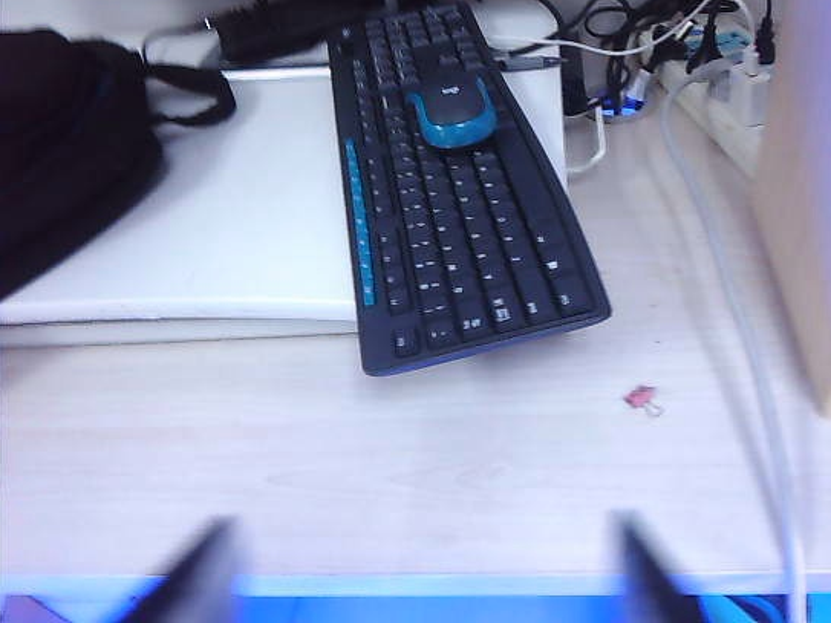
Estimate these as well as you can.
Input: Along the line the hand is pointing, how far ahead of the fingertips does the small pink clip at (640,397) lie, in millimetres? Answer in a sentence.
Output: The approach depth from the fingertips to the small pink clip at (640,397) is about 260 mm.
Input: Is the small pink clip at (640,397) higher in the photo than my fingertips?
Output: Yes.
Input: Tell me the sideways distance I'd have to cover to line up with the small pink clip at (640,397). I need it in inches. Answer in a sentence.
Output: The lateral move that lines the hand up with the small pink clip at (640,397) is 3.6 in to the right.
